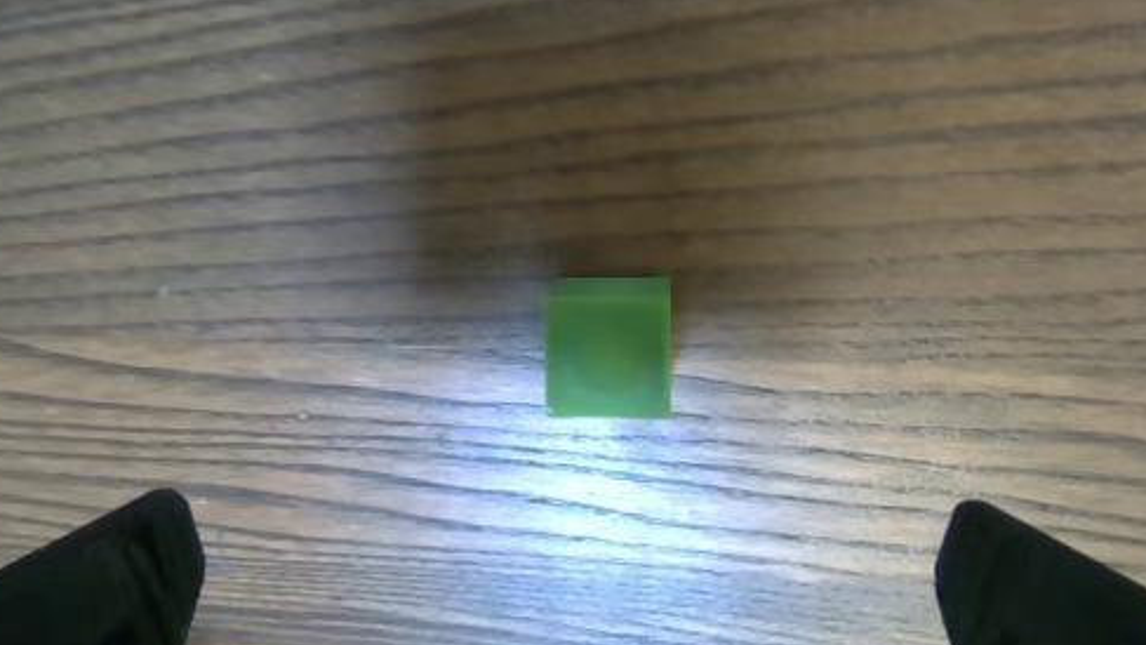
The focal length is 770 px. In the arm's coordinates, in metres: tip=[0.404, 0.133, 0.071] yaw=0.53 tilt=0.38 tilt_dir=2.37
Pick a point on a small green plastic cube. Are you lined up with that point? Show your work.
Small green plastic cube: at (608, 347)
Spot straight below the gripper: (600, 412)
Error right in the picture ≈ 0.001 m
Error up in the picture ≈ 0.013 m
Picture right, in the arm's axes = (cos(yaw), sin(yaw)) = (cos(0.53), sin(0.53)) = (0.863, 0.506)
Picture up, in the arm's axes = (-sin(yaw), cos(yaw)) = (-0.506, 0.863)
Move = error right · picture right + error up · picture up = 0.001 · (0.863, 0.506) + 0.013 · (-0.506, 0.863) = (-0.006, 0.012) m
New position = tip + move = (0.404, 0.133) + (-0.006, 0.012) = (0.398, 0.145) m
Length of the move = √((-0.006)² + 0.012²) = 0.013 m
Lined up (within 0.02 m)? 0.013 < 0.02, so yes
